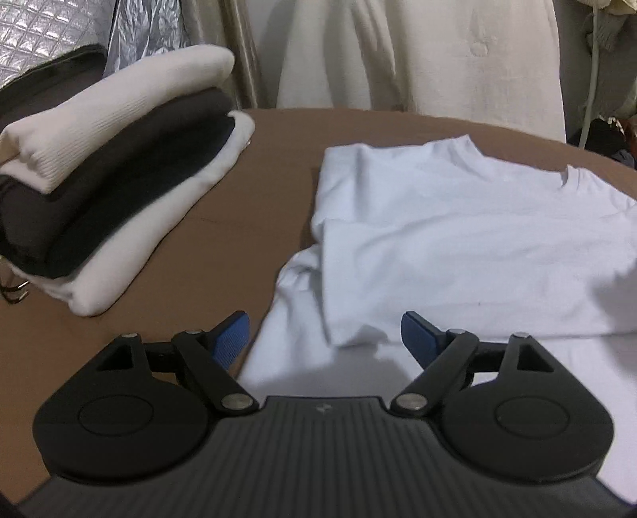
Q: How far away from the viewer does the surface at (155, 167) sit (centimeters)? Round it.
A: The surface at (155, 167) lies at roughly 27 cm from the camera.
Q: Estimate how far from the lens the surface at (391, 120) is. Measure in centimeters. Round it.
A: The surface at (391, 120) lies at roughly 47 cm from the camera.
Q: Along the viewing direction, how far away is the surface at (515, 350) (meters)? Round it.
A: The distance from the camera to the surface at (515, 350) is 0.08 m.
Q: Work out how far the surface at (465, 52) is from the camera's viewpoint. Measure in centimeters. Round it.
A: Looking through the camera, the surface at (465, 52) is about 51 cm away.
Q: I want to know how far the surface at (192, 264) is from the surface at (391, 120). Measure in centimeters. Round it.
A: In the real scene, the surface at (192, 264) and the surface at (391, 120) are separated by 40 cm, point to point.
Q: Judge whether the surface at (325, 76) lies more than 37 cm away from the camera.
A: Yes
